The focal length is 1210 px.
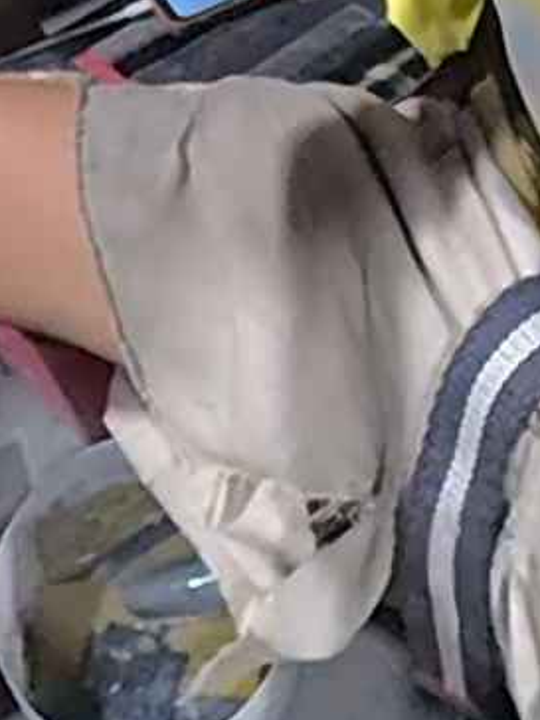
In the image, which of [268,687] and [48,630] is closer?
[268,687]

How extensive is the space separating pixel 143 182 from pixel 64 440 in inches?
12.48

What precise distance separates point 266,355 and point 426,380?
0.091 meters

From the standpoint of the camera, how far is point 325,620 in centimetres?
52.2

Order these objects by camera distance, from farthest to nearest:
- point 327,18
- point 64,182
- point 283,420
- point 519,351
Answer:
point 327,18 > point 64,182 > point 283,420 > point 519,351

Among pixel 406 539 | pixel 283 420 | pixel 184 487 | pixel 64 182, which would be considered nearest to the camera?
pixel 406 539

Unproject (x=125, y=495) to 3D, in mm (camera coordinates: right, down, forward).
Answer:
(-80, 73, 700)

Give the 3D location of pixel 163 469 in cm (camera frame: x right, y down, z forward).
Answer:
(-5.6, 5.6, 66.2)

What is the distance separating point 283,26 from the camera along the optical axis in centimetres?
74.5

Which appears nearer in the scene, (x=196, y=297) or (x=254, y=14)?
(x=196, y=297)

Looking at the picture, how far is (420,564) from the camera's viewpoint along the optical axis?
1.436ft

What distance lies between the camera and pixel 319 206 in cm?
47.6

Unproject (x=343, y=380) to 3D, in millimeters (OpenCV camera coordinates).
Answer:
(29, 7, 484)

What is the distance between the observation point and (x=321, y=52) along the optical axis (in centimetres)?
73.0

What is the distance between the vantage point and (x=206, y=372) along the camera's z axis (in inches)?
20.50

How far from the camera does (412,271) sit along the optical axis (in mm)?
440

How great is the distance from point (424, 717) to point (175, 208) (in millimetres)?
326

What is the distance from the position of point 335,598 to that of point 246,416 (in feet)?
0.262

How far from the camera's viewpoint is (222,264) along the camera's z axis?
0.507 metres

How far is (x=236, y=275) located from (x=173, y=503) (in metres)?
0.202

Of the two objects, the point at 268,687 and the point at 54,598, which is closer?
the point at 268,687

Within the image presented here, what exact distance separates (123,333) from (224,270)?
0.059 m

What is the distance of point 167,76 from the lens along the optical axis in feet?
2.388
